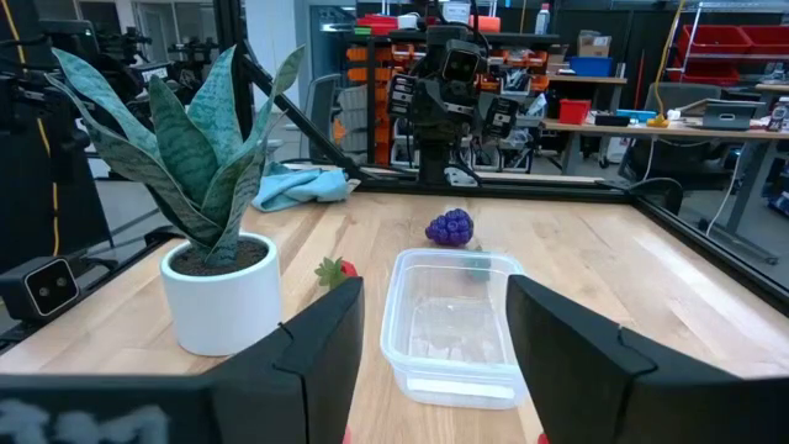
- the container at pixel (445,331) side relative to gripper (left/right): Right
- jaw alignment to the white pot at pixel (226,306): 0.149 meters left / 0.121 meters down
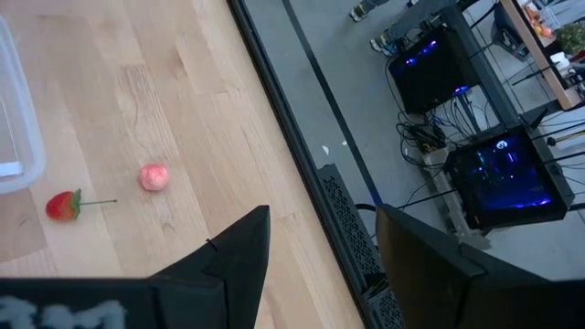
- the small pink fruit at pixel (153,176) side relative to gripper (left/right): Left
